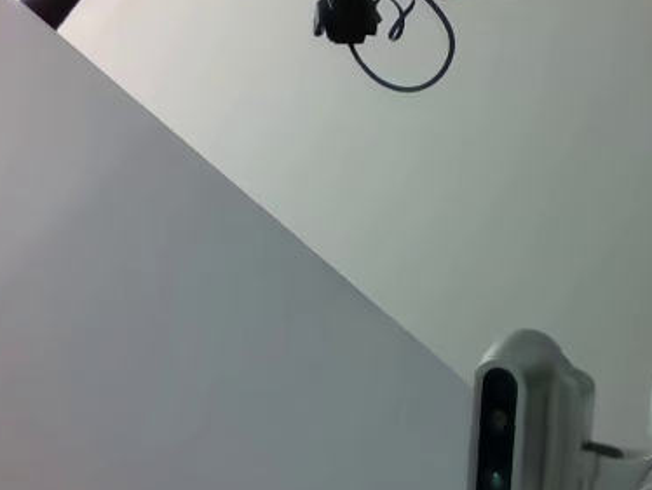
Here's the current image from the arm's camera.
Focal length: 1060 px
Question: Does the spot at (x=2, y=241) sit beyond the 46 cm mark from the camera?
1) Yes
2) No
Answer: 1)

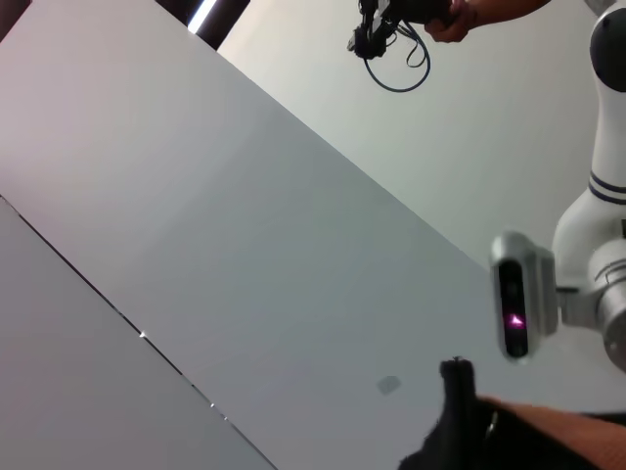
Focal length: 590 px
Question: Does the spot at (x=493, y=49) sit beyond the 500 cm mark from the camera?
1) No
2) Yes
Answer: 1)

